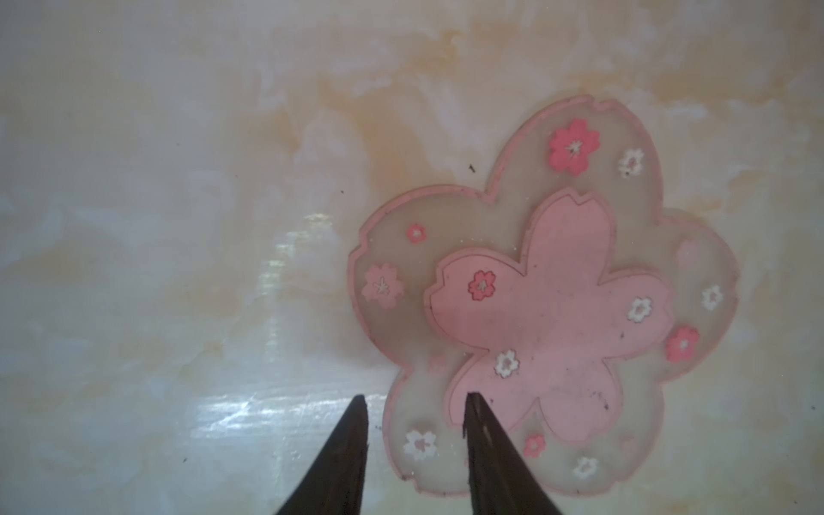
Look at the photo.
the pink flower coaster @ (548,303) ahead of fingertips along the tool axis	2.9 cm
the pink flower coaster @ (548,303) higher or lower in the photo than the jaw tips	higher
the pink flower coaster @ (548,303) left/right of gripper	right
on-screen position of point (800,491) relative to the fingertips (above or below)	below
